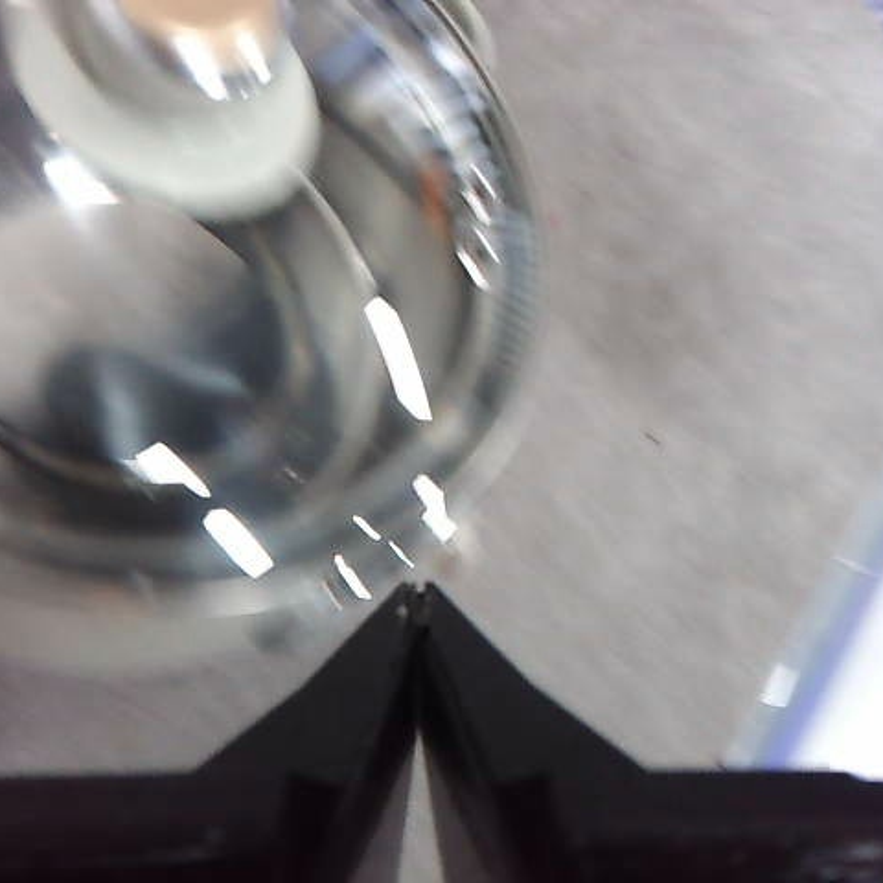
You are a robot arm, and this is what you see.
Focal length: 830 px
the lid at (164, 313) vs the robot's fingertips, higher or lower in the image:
higher
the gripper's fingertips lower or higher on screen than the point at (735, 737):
higher
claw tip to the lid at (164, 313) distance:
24 cm
